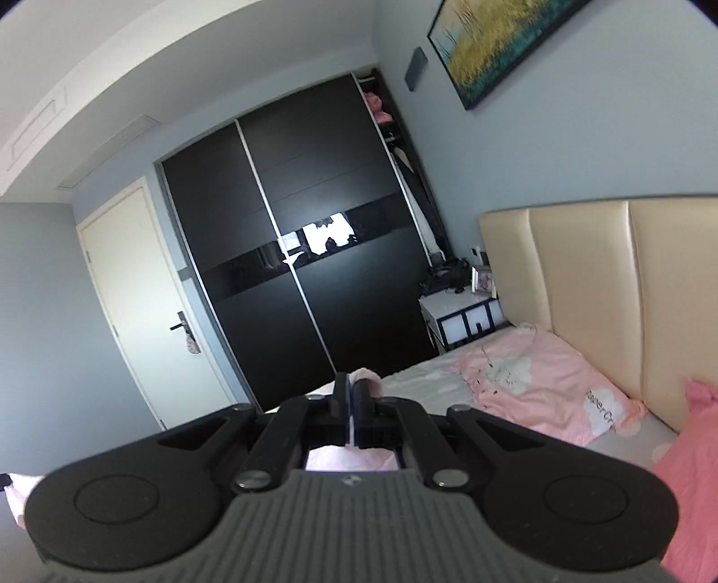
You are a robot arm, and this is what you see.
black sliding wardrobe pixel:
<305, 292>
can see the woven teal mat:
Nope
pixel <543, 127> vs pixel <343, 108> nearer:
Pixel <543, 127>
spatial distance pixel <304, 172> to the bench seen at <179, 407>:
No bench in this image
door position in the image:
<135, 292>
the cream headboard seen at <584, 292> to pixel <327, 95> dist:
2.07 m
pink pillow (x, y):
<539, 386>
